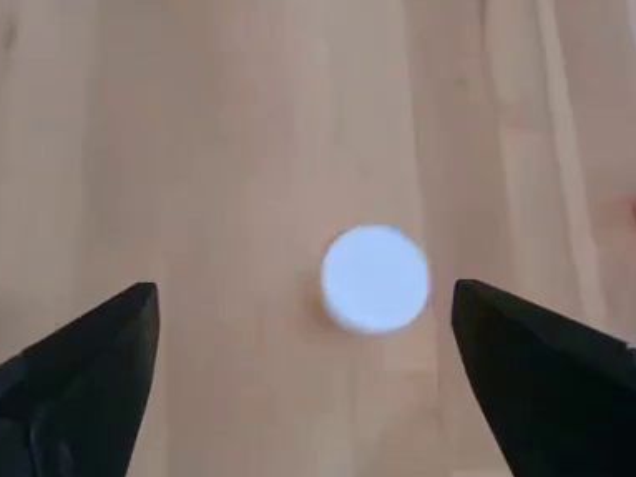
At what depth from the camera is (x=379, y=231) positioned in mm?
233

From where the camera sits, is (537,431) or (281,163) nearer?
(537,431)

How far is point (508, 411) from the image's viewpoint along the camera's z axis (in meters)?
0.095

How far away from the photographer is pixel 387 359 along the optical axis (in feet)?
0.947

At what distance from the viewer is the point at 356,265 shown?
0.229m

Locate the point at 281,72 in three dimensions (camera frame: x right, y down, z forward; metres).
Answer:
(-0.022, -0.099, 0.316)

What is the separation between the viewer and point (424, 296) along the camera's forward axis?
229 millimetres

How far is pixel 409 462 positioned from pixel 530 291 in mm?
111

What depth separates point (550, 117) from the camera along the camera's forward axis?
0.327 meters

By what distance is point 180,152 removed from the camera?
11.78 inches

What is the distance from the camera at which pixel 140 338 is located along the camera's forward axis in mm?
89

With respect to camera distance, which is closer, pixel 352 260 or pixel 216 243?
pixel 352 260

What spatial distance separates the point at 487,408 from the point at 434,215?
21.3 centimetres

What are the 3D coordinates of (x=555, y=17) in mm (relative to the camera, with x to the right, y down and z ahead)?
(146, -137, 341)

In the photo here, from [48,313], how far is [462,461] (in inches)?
8.88

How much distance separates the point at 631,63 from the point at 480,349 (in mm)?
312

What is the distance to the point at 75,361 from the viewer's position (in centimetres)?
6.9

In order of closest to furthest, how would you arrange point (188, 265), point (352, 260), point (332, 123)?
point (352, 260)
point (188, 265)
point (332, 123)

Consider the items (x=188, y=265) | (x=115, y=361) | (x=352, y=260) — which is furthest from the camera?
(x=188, y=265)

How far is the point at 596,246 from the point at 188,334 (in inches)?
8.99

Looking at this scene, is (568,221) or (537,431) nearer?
(537,431)

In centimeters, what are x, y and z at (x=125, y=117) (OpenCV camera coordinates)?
(-11.2, -7.0, 30.0)

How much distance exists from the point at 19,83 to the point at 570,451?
326 millimetres
